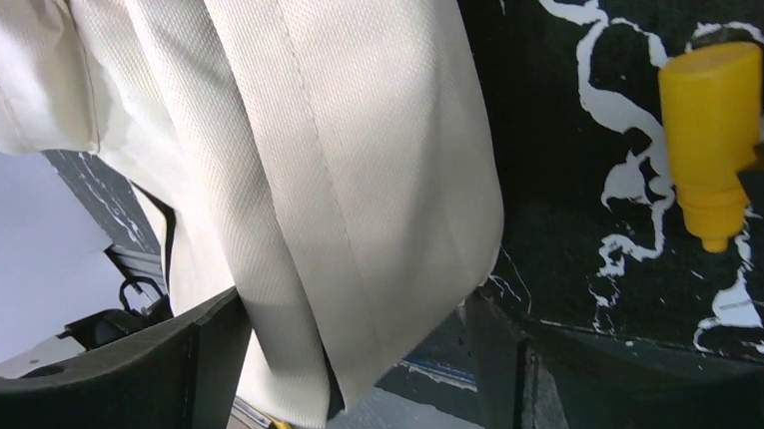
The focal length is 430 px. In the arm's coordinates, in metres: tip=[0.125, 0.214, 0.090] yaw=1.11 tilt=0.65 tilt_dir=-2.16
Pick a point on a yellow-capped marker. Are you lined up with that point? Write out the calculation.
Yellow-capped marker: at (710, 79)
Spot straight below the gripper: (357, 295)
Offset right in the image ≈ 0.064 m
Offset up in the image ≈ 0.073 m
Image right, in the arm's axes = (cos(yaw), sin(yaw)) = (cos(1.11), sin(1.11)) = (0.445, 0.896)
Image up, in the arm's axes = (-sin(yaw), cos(yaw)) = (-0.896, 0.445)
Move = offset right * image right + offset up * image up = 0.064 * (0.445, 0.896) + 0.073 * (-0.896, 0.445) = (-0.037, 0.090) m
New position = tip + move = (0.125, 0.214) + (-0.037, 0.090) = (0.088, 0.304) m
Distance to move = sqrt((-0.037)^2 + 0.090^2) = 0.097 m
Lined up (within 0.02 m)? 0.097 >= 0.02, so no
